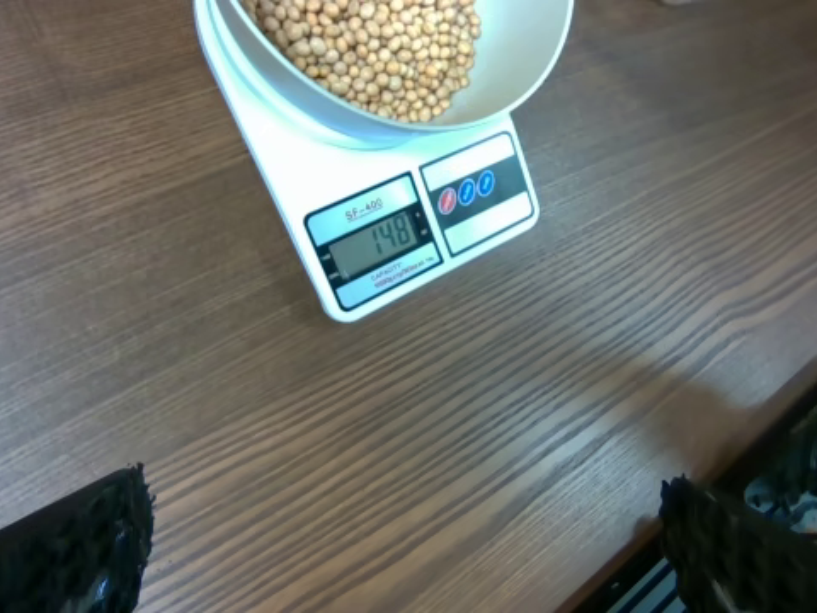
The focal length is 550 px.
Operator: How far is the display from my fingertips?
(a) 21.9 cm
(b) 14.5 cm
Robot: a
